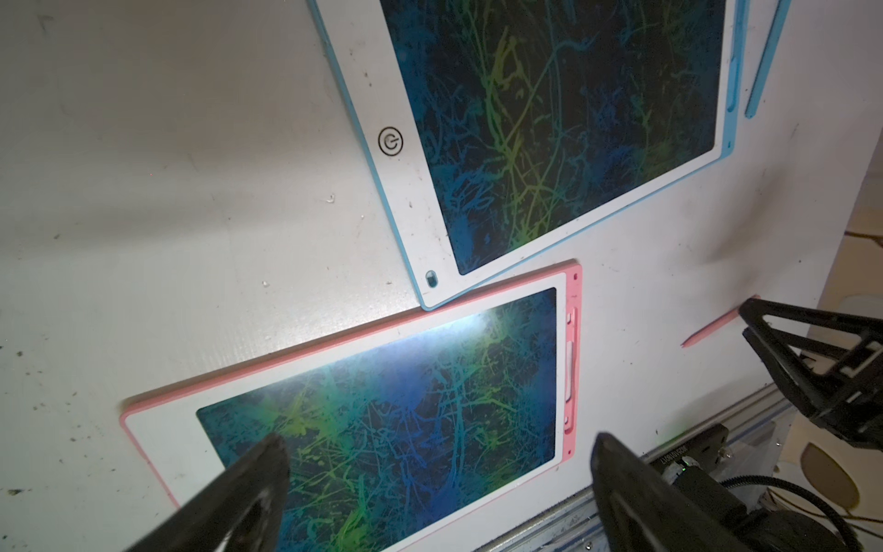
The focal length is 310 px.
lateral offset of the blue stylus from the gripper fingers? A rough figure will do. right by 0.26 m
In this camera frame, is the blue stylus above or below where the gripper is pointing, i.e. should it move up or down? up
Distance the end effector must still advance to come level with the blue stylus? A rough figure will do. 0.23 m
